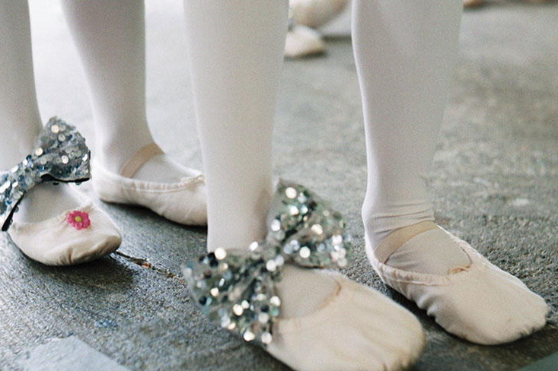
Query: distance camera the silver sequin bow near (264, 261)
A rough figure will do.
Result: I'd say 38 in.
